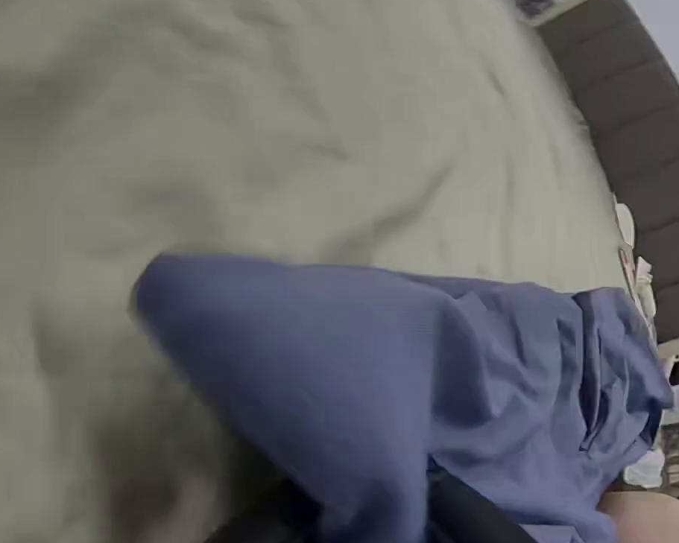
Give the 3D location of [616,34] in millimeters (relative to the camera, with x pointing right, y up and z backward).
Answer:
(868, 761, -1014)

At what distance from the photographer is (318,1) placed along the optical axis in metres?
0.207

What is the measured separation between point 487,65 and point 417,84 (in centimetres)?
22.9

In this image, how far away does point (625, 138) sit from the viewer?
3.345ft

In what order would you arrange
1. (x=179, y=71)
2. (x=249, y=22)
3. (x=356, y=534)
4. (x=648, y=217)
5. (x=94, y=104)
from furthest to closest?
1. (x=648, y=217)
2. (x=249, y=22)
3. (x=179, y=71)
4. (x=94, y=104)
5. (x=356, y=534)

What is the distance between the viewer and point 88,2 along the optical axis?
10.6cm

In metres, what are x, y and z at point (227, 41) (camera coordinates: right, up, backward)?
(-0.046, 0.091, -0.149)

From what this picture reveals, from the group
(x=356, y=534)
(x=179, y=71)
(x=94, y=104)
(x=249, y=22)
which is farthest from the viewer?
(x=249, y=22)

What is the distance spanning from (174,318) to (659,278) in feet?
4.158

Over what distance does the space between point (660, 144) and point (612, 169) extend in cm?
17.0

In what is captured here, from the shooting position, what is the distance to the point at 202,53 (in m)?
0.138

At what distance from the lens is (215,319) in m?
0.091

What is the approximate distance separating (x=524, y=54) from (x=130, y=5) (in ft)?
2.560

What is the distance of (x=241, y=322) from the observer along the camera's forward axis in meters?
0.091

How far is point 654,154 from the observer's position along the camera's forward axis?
95.8cm

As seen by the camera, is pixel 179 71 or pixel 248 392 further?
pixel 179 71

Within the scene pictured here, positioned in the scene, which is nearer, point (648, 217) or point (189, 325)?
point (189, 325)

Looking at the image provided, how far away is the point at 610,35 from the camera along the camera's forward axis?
1028 mm

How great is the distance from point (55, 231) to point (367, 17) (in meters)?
0.233

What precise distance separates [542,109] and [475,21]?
0.608 ft

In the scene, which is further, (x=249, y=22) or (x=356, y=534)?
(x=249, y=22)

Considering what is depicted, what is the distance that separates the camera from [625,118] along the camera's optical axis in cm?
101.7

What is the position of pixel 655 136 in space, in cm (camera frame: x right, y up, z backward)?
(90.5, 39.1, -95.1)
